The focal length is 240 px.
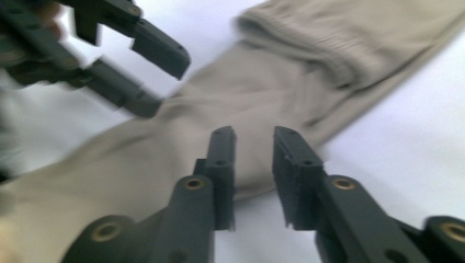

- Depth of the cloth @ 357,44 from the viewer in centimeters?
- roughly 19.7 cm
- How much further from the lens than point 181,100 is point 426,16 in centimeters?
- roughly 3.2 cm
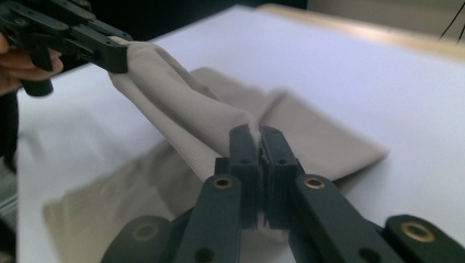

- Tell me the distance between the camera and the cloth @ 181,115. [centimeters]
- roughly 13.9 cm
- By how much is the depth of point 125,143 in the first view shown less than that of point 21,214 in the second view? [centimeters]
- 4.8 cm
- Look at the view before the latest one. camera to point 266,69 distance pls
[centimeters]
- roughly 20.1 cm
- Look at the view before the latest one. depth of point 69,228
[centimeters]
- roughly 14.0 cm
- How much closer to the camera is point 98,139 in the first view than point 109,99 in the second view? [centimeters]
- 17.5 cm
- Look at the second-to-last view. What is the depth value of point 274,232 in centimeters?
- roughly 13.5 cm
